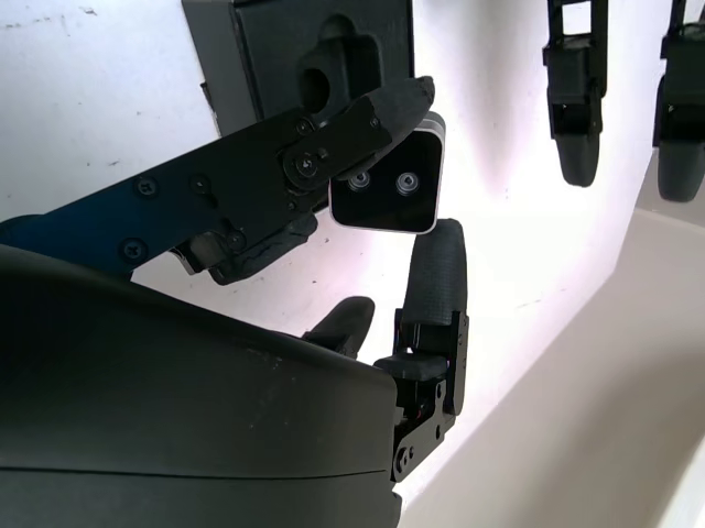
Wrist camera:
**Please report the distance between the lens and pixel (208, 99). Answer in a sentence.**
The camera depth at pixel (208, 99) is 7.0 inches.

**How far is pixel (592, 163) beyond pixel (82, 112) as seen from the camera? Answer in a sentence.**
The front-to-back separation from pixel (82, 112) back to pixel (592, 163) is 4.4 inches.

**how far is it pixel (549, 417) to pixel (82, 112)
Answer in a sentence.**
Pixel (549, 417) and pixel (82, 112) sit about 36.9 inches from each other.

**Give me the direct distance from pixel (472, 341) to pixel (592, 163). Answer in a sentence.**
In the real scene, pixel (472, 341) and pixel (592, 163) are separated by 10.9 inches, point to point.

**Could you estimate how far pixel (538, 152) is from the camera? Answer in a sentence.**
The estimated depth of pixel (538, 152) from the camera is 16.0 inches.

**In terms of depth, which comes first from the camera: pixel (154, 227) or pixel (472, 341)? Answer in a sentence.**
From the camera's viewpoint, the closer of pixel (154, 227) and pixel (472, 341) is pixel (154, 227).

